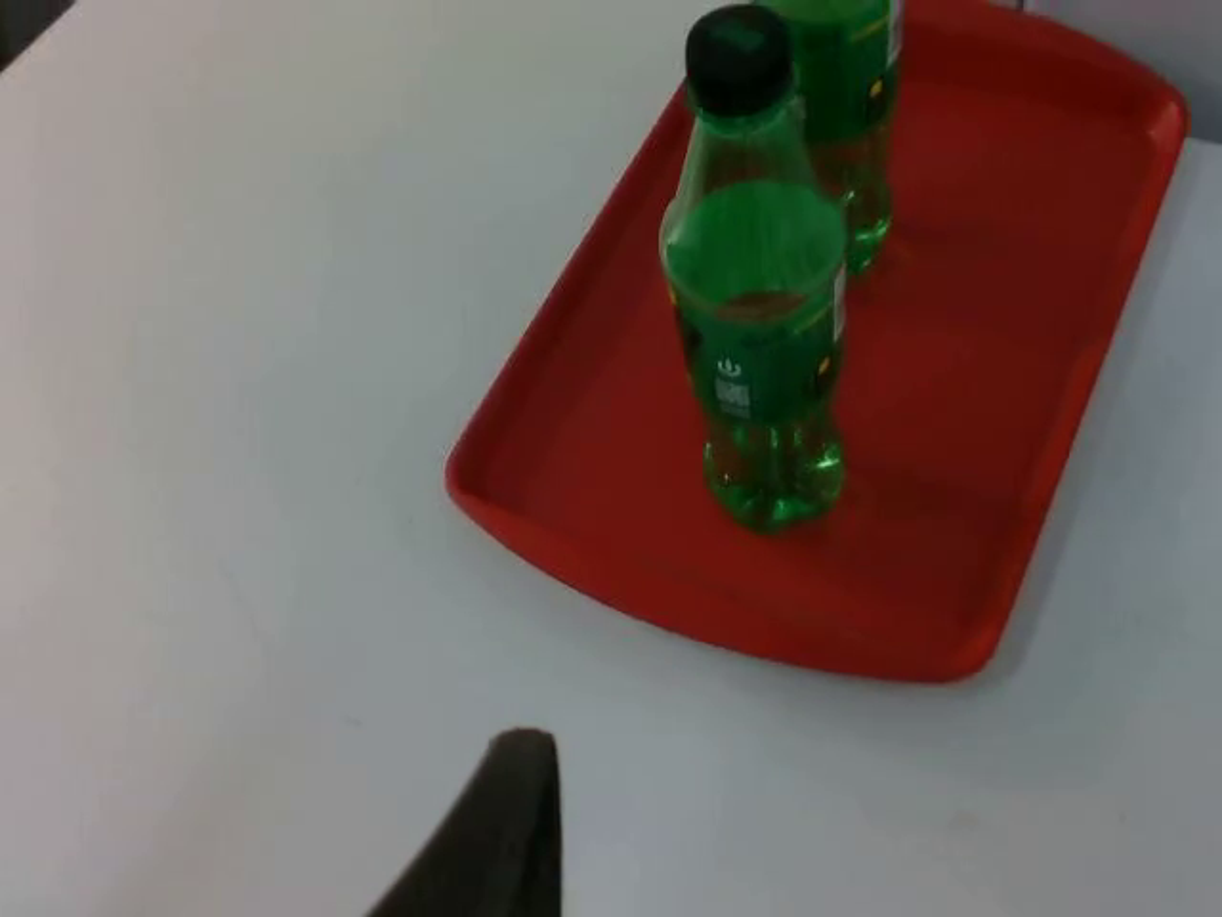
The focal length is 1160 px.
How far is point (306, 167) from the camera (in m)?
0.706
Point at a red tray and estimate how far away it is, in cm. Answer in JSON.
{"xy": [1037, 142], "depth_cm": 60.4}
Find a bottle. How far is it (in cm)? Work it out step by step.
Location: (753, 230)
Edge pixels: (663, 267), (842, 267)
Apparent size = 842 − 663 = 179 px
True size ≈ 5.9 cm
Distance = focal length × true size / apparent size = 1160 × 5.9 / 179 = 38.2 cm
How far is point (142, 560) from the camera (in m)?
0.573
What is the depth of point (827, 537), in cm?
50.7
